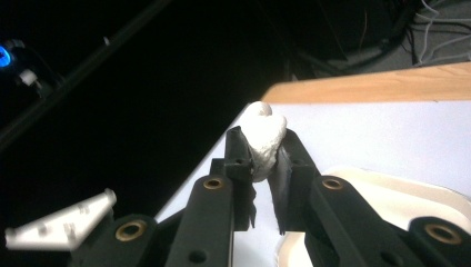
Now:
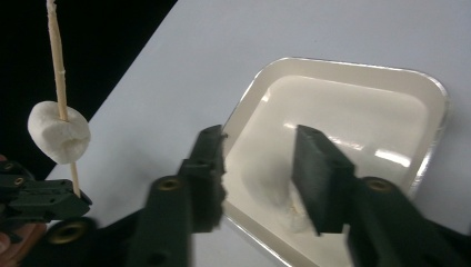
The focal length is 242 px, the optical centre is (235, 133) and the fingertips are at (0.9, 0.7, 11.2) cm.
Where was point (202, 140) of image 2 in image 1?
[309, 239]
